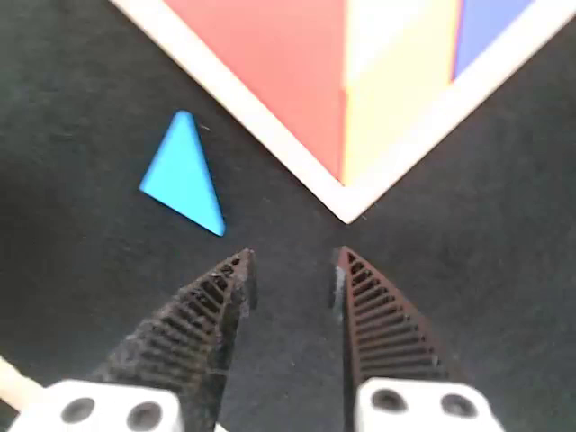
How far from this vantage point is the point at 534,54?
0.149 meters

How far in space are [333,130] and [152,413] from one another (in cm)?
10.9

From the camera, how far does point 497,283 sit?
0.179 metres

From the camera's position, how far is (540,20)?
0.141m

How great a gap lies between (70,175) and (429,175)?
0.141m

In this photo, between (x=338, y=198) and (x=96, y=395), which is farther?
(x=338, y=198)

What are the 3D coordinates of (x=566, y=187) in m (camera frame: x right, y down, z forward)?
(0.115, -0.009, 0.166)

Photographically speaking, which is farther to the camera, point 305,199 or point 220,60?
point 305,199

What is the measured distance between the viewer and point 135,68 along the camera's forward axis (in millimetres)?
146

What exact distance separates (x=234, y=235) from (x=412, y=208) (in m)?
0.074

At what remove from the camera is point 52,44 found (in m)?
0.143

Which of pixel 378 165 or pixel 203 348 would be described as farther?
pixel 378 165

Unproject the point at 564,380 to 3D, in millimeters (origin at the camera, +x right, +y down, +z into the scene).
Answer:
(138, 83, 199)

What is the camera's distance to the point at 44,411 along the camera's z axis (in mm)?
71

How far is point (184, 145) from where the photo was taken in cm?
14.9

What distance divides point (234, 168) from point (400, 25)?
3.08 inches

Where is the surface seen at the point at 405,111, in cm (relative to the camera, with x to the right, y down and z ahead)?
(4.5, -3.6, 14.9)

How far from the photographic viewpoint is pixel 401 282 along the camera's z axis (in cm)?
17.8

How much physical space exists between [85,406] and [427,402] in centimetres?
6.2

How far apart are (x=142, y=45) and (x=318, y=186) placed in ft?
0.264

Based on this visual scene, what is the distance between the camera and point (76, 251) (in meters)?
0.170
